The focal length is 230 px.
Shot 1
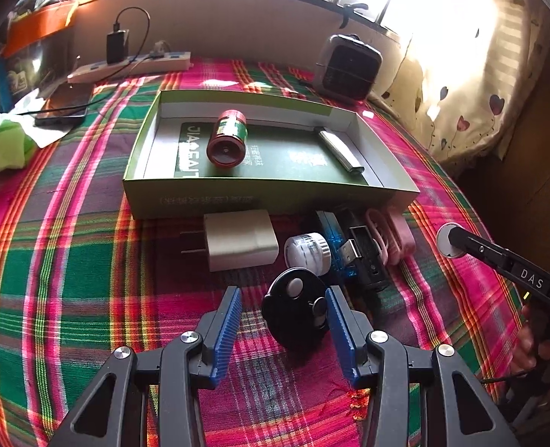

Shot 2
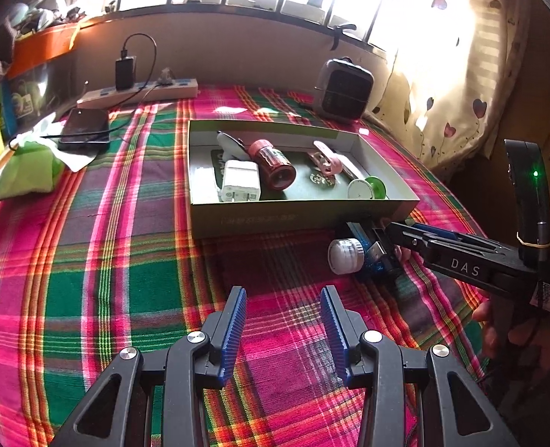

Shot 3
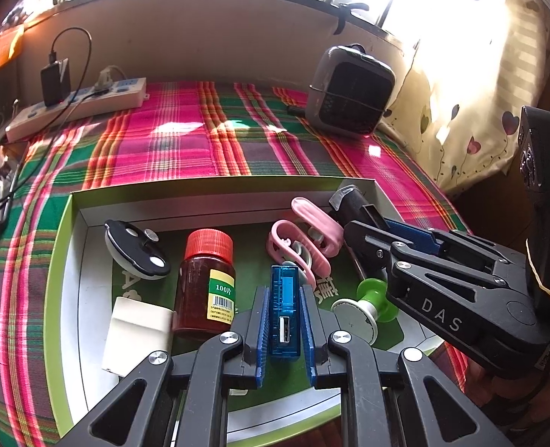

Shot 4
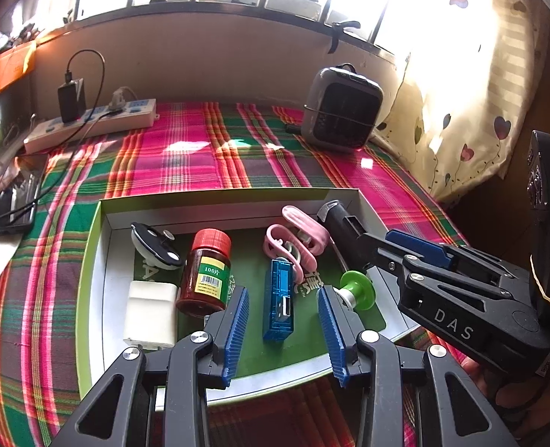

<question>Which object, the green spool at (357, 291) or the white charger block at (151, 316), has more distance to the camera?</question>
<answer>I'd go with the green spool.</answer>
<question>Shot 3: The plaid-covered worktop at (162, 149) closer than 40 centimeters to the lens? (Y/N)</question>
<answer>Y</answer>
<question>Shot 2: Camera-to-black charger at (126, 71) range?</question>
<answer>I'd estimate 30.7 centimeters.</answer>
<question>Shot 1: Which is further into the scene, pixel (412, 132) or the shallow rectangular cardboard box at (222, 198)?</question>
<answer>That would be pixel (412, 132).</answer>
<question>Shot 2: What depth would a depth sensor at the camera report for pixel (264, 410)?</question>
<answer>Estimated at 9.9 centimeters.</answer>
